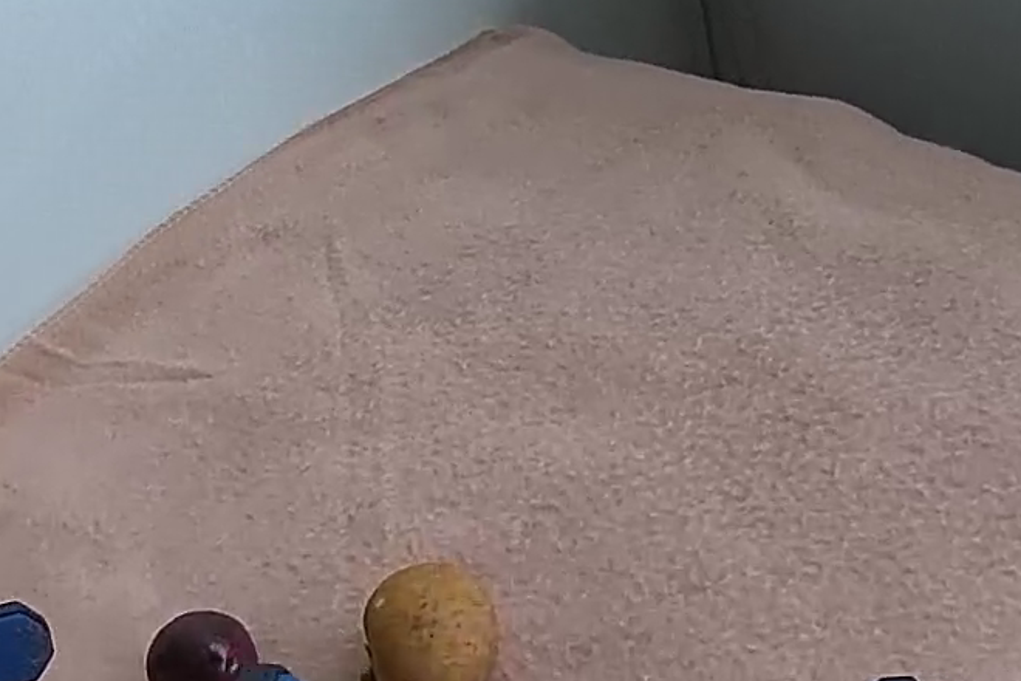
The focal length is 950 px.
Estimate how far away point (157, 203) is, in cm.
32.6
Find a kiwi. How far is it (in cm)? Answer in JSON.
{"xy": [430, 636], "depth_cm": 17.5}
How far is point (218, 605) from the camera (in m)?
0.213
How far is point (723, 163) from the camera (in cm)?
28.8
